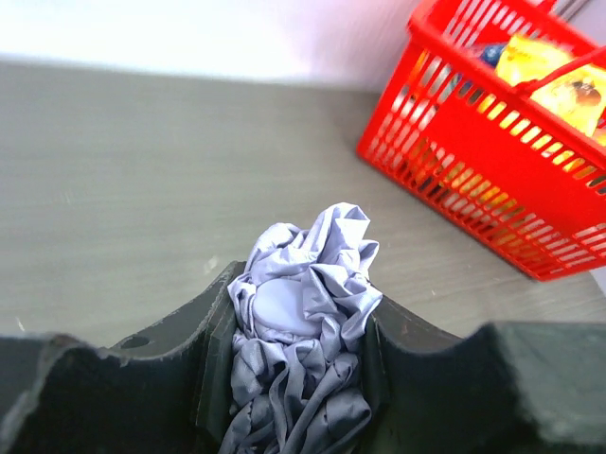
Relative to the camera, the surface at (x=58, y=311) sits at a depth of 35.5 cm.
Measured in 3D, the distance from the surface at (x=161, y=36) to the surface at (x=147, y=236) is 32.7 cm.
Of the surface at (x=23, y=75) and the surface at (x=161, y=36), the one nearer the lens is the surface at (x=23, y=75).
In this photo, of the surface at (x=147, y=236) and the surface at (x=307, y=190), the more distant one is the surface at (x=307, y=190).
